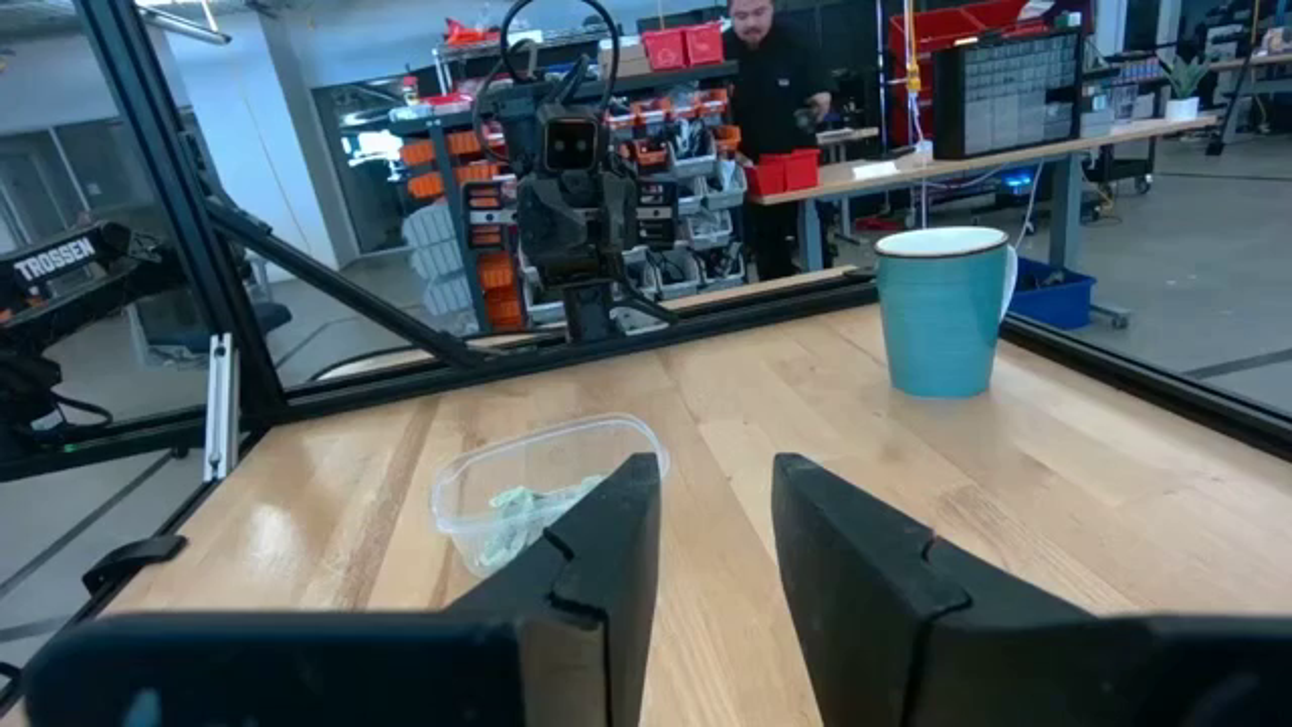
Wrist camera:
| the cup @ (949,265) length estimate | 12.9 cm. |
